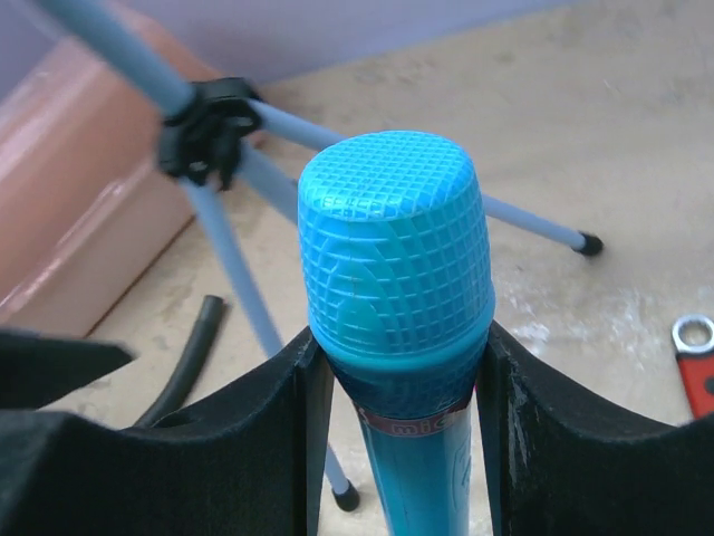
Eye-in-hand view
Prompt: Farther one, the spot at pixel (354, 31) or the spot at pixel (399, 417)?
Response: the spot at pixel (354, 31)

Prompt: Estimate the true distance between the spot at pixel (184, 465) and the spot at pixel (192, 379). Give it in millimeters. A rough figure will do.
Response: 558 millimetres

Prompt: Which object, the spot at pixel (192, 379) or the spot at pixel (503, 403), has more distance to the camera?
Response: the spot at pixel (192, 379)

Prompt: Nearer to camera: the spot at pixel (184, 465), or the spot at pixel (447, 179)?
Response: the spot at pixel (184, 465)

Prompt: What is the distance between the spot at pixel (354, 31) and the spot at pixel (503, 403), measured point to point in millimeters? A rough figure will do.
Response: 709 millimetres

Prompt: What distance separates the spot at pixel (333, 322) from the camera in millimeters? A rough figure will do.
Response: 104 millimetres

